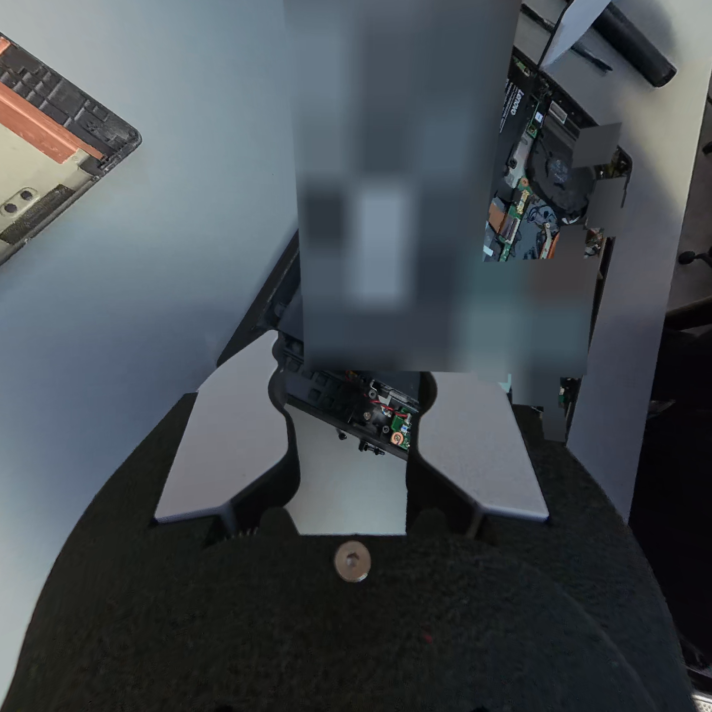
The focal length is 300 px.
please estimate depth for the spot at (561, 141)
It's roughly 23.8 centimetres from the lens.
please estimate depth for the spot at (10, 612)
It's roughly 11.1 centimetres from the lens.
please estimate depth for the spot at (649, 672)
It's roughly 4.1 centimetres from the lens.
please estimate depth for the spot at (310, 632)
It's roughly 4.1 centimetres from the lens.
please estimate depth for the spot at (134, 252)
It's roughly 13.9 centimetres from the lens.
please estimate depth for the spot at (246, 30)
It's roughly 17.2 centimetres from the lens.
